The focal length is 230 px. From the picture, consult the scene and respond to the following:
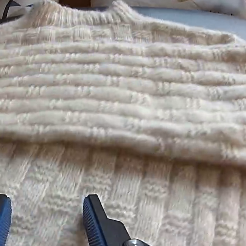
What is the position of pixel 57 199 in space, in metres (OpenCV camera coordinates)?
(-0.037, 0.045, 0.128)

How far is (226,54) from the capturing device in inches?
7.96

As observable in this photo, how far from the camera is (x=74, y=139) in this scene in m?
0.148

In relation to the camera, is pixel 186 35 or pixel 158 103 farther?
pixel 186 35

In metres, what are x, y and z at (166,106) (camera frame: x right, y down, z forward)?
(0.032, -0.012, 0.167)

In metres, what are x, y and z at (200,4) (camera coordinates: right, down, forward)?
(0.231, -0.307, 0.550)

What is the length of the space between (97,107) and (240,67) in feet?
0.461

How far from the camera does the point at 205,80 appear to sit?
0.186 metres

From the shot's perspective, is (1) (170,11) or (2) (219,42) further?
(1) (170,11)

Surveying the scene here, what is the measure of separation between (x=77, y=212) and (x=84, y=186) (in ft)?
0.056

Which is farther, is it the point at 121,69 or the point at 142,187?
the point at 121,69

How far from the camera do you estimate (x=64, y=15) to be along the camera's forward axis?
0.836 ft

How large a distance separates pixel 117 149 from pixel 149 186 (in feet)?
0.105

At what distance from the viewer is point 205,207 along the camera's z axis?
13.1cm

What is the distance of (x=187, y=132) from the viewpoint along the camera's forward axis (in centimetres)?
14.7

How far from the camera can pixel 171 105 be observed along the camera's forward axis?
6.61 inches

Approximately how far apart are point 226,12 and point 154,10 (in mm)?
373

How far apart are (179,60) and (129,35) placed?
0.067 m

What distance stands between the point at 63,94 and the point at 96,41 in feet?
0.291

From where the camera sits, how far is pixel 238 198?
134mm

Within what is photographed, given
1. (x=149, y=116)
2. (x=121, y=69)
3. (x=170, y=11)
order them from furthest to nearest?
(x=170, y=11), (x=121, y=69), (x=149, y=116)

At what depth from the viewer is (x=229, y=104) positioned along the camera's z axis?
168 millimetres

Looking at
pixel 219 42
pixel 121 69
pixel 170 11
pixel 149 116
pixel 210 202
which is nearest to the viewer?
pixel 210 202
